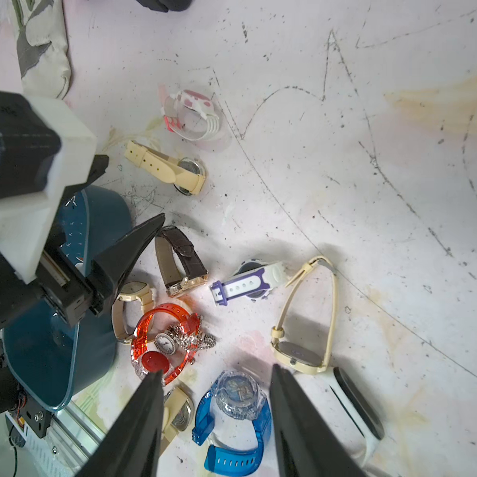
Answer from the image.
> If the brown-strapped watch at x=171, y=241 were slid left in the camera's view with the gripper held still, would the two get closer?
No
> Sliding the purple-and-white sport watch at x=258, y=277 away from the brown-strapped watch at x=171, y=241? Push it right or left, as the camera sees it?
Right
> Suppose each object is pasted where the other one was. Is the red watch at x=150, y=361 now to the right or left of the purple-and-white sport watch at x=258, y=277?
Right
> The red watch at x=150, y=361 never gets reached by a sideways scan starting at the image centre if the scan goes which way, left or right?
Right
